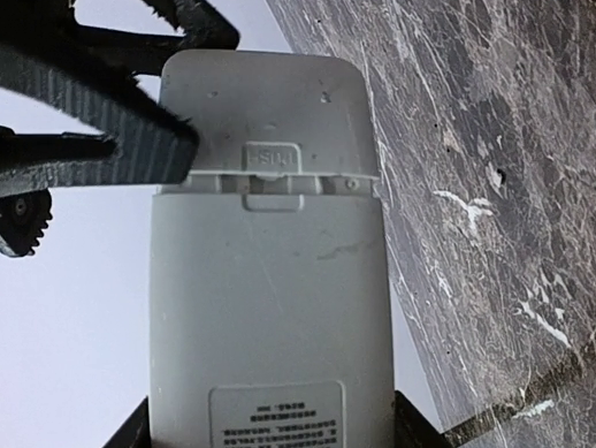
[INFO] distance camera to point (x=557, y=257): 129 millimeters
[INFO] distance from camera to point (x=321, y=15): 284 millimeters
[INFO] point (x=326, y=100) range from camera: 91 millimeters
